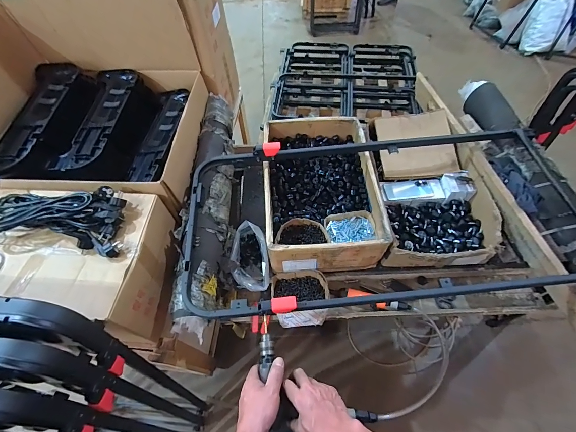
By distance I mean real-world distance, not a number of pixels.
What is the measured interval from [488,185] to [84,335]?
46.77 inches

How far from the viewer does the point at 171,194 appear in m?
0.838

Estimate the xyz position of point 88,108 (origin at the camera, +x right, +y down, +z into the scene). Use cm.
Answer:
(-68.4, -36.9, 97.9)

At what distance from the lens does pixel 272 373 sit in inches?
22.34

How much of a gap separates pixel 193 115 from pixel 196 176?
10.45 inches

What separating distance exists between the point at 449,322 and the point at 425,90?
3.836ft

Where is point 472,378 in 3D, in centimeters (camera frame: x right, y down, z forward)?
(86.0, 75.4, 132.8)

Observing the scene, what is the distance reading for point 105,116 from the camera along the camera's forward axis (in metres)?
0.976

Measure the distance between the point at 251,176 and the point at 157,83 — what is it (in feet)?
1.674

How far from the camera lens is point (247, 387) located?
55.4 centimetres

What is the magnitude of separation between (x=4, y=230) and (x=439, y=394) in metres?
1.768

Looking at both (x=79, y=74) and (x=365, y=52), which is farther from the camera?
(x=365, y=52)

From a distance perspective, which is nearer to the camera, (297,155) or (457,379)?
(297,155)

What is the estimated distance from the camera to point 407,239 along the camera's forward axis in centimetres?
94.9

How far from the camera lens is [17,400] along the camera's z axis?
48.9 centimetres

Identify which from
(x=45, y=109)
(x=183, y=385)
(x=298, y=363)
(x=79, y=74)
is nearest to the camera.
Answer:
(x=45, y=109)

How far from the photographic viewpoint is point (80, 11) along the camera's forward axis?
2.988 ft

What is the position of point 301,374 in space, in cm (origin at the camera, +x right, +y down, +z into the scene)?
(2.7, 32.1, 58.0)

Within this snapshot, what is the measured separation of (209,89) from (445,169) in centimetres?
94.6

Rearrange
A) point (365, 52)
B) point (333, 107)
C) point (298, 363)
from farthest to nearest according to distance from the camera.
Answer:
point (365, 52) → point (333, 107) → point (298, 363)

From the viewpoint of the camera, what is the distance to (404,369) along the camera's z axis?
1.352 metres

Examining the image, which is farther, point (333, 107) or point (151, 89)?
point (333, 107)

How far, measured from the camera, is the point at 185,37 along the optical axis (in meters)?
0.976
